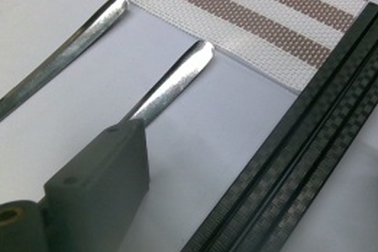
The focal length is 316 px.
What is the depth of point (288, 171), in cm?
9.9
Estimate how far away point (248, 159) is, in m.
0.105
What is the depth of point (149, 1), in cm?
14.2
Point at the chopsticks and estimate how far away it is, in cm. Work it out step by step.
Pixel: (322, 118)
Edges: (266, 140), (323, 183)
Apparent size = √((323 − 266)² + (183 − 140)²) = 71 px
Real size ≈ 2.3 cm
Distance = focal length × real size / apparent size = 316 × 2.3 / 71 = 10.2 cm
